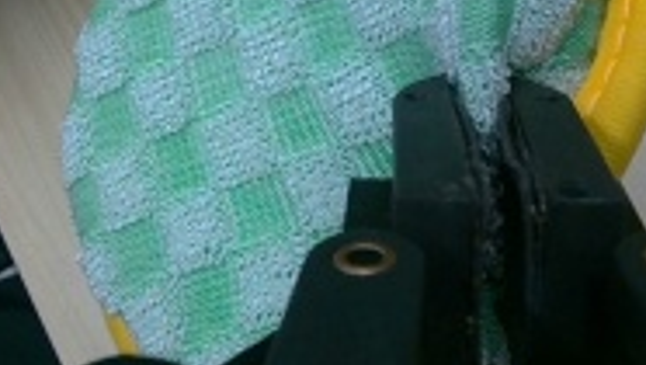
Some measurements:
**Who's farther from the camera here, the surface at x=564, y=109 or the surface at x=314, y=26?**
the surface at x=314, y=26

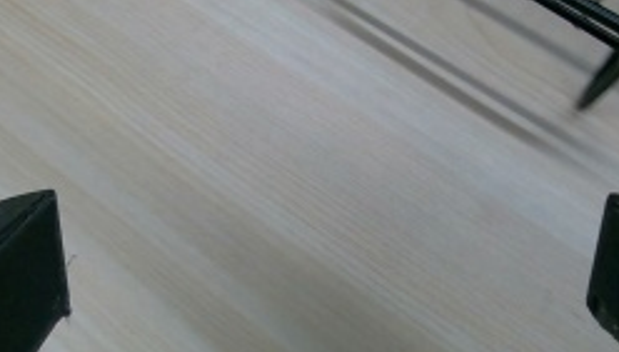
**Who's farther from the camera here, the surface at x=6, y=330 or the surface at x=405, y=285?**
the surface at x=405, y=285

